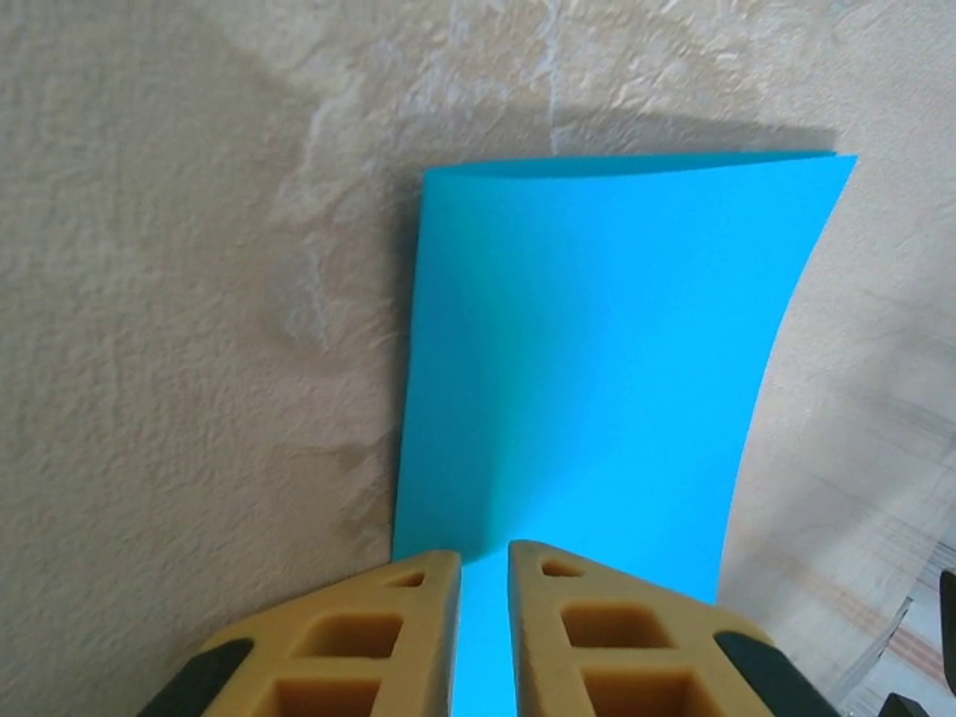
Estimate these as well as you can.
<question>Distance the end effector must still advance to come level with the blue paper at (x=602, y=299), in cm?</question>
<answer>1.3 centimeters</answer>
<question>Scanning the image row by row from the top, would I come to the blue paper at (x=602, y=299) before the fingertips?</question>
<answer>yes</answer>
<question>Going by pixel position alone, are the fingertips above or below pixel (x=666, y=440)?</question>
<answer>below</answer>
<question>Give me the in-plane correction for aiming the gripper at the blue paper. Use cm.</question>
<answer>right by 1.9 centimeters, then up by 4.1 centimeters</answer>
